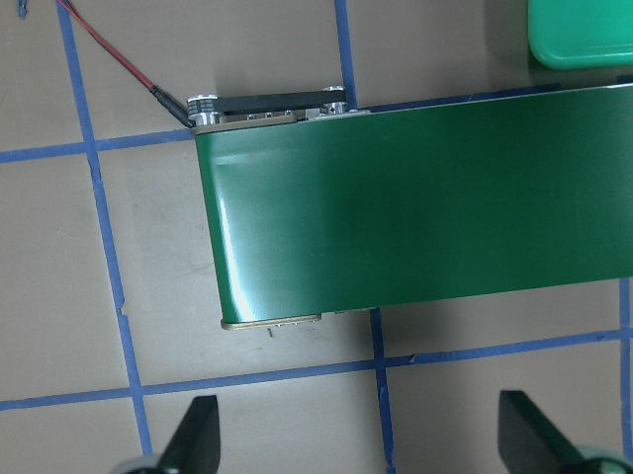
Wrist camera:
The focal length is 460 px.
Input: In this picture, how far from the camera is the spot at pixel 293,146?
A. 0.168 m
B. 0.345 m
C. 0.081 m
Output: B
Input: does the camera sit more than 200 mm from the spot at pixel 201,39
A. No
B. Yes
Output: B
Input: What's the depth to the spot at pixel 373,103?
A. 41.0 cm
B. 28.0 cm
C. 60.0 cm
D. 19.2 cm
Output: A
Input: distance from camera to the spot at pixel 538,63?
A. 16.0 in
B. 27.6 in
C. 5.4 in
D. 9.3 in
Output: A
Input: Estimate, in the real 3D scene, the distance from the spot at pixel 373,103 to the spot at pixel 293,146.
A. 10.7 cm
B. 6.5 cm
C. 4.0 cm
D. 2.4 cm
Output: A
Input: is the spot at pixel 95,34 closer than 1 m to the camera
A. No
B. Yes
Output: B
